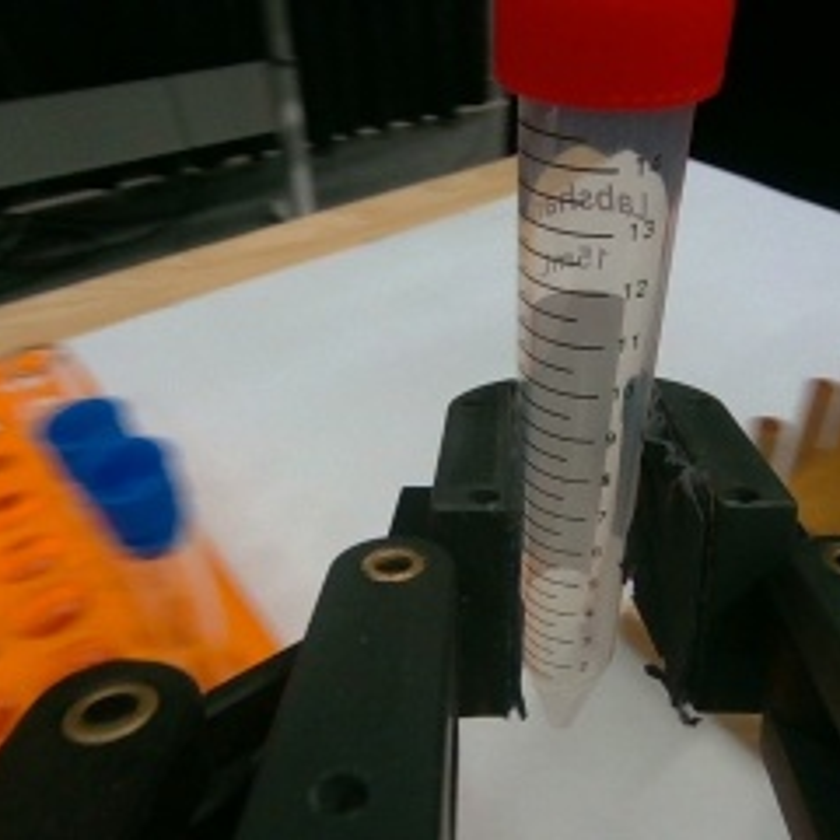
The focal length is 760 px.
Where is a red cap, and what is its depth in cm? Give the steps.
Location: (593, 54)
Edge pixels: (498, 54), (726, 54)
Apparent size = 726 - 498 = 228 px
Real size ~ 1.8 cm
Distance = focal length * real size / apparent size = 760 * 1.8 / 228 = 6.0 cm
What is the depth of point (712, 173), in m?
0.583
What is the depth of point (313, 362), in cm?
36.5
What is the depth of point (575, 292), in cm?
6.8
